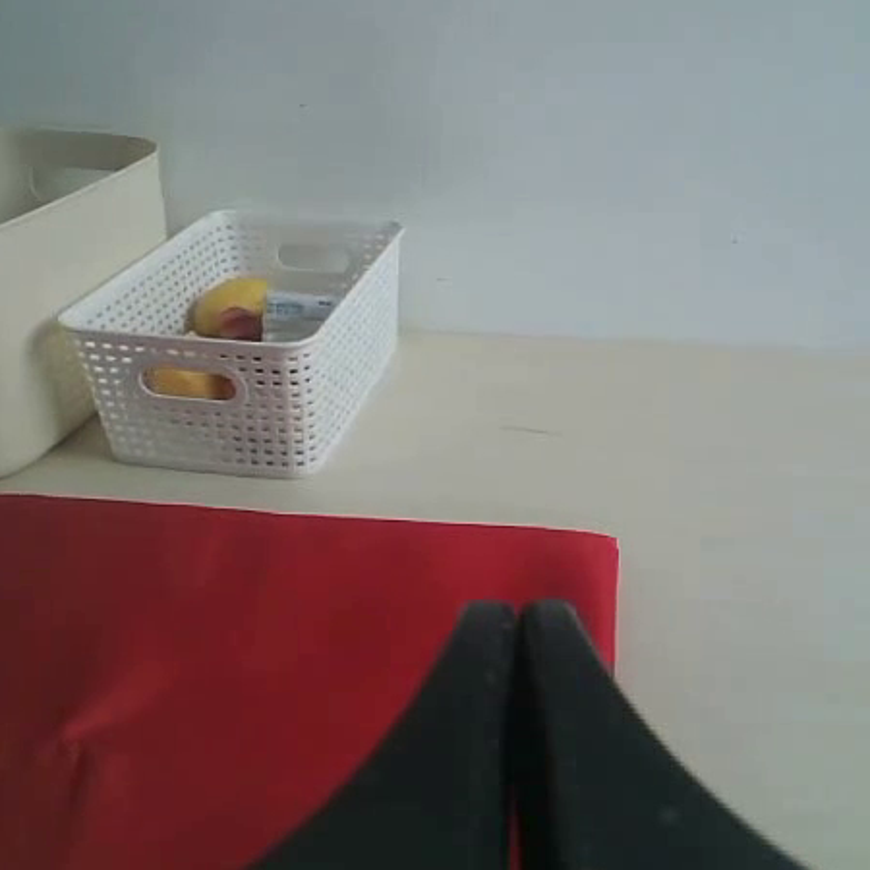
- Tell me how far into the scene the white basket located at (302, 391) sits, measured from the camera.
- It's about 517 millimeters away.
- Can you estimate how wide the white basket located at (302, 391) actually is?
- Approximately 210 millimeters.
